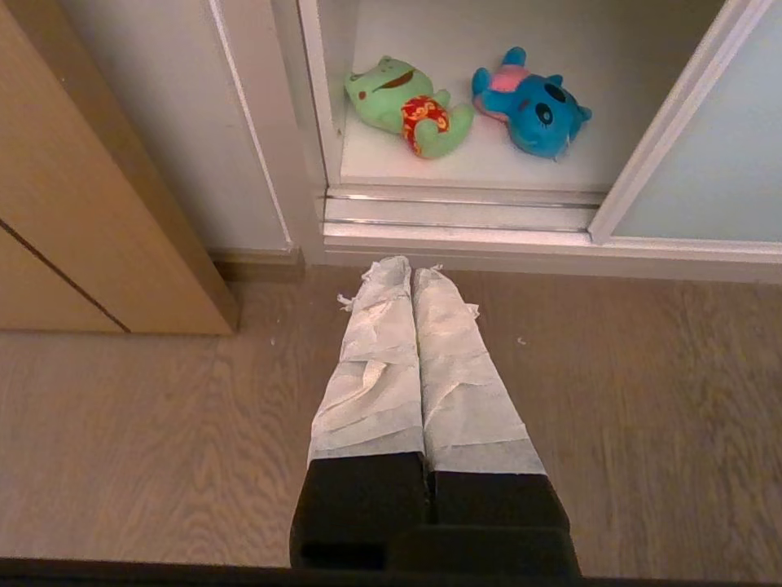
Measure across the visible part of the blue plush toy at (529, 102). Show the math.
True size ≈ 15.3 cm
Endpoints: (497, 69), (569, 143)
Size in the image = sqrt((569 - 497)^2 + (143 - 69)^2) = 103 px
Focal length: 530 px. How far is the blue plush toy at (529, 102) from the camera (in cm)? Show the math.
Distance = focal length * true size / size in the image = 530 * 15.3 / 103 = 78.7 cm
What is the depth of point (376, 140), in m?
0.817
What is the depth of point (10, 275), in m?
0.618
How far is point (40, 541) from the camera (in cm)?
68.0
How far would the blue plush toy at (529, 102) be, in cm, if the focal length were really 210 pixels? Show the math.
Distance = focal length * true size / size in the image = 210 * 15.3 / 103 = 31.2 cm
